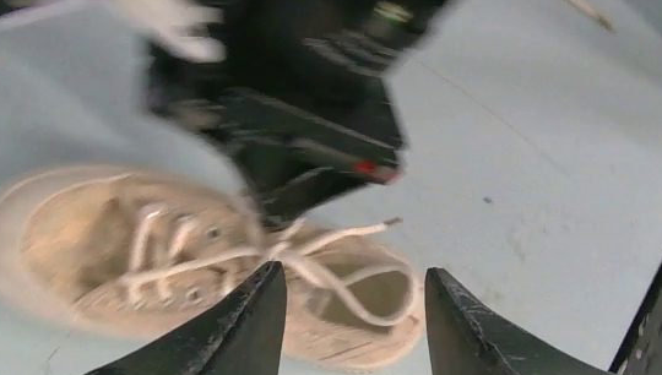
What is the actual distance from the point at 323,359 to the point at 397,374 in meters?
0.083

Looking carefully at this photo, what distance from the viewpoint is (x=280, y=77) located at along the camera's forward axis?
0.595 ft

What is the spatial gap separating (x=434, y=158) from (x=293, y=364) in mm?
170

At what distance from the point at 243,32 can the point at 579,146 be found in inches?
12.14

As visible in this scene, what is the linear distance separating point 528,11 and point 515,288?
0.714 ft

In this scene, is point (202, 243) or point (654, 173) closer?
point (202, 243)

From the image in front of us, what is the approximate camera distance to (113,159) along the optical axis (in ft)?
1.100

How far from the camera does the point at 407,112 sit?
0.377 meters

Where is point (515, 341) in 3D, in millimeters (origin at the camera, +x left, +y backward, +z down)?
(-32, -89, 27)

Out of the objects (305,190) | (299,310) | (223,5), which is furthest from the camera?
(299,310)

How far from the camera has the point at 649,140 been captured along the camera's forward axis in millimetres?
408

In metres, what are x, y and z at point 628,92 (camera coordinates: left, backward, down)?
(-0.240, -0.414, -0.077)

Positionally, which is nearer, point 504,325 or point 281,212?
point 504,325

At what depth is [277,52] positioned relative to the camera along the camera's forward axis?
0.177 meters

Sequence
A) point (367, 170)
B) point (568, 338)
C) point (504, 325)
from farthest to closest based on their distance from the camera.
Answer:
point (568, 338) → point (367, 170) → point (504, 325)

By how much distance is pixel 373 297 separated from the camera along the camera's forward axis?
0.266 meters

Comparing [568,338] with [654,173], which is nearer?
[568,338]

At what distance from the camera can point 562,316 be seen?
14.30 inches

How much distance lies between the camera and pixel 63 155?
13.02 inches

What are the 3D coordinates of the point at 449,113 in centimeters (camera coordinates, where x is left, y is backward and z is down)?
(-8.6, -38.2, -5.4)

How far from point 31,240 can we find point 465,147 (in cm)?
27.6

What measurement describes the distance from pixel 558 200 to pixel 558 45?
0.125 m

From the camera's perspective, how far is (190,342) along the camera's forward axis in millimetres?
90
